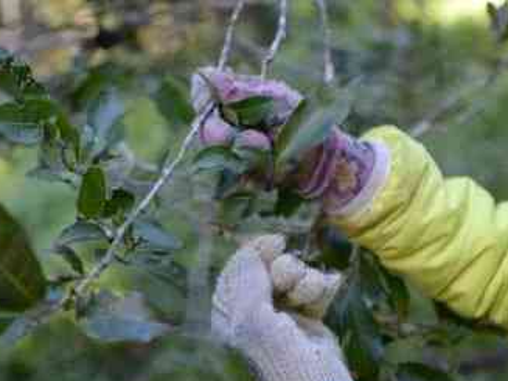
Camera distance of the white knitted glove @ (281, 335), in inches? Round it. 57
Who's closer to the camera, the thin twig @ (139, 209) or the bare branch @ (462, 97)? thin twig
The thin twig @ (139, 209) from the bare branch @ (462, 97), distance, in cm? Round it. 97
